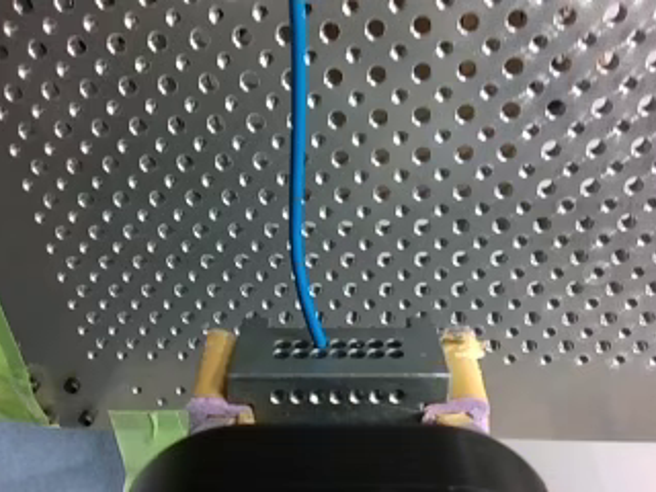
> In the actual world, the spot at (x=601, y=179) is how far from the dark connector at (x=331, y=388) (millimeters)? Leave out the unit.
235
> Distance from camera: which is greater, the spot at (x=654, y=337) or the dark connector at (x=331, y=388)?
spot at (x=654, y=337)
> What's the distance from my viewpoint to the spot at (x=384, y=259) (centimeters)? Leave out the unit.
33.8
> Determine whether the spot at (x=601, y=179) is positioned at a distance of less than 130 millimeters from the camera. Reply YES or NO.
NO
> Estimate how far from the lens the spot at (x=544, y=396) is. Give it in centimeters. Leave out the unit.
36.9
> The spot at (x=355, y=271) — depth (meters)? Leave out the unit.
0.338
